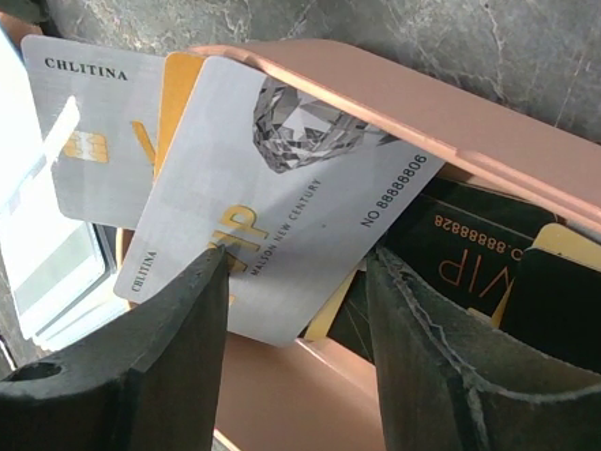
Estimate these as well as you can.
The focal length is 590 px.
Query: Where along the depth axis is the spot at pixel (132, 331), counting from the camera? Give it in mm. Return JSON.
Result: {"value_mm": 92}
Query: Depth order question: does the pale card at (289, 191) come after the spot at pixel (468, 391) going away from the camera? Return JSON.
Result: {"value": true}
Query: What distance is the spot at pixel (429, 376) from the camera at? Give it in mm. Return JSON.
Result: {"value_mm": 75}
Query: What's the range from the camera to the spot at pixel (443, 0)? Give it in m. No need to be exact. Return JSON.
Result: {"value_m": 0.13}
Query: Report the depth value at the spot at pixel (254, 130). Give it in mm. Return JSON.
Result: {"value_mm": 122}
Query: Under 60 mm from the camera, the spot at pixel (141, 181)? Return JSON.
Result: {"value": false}
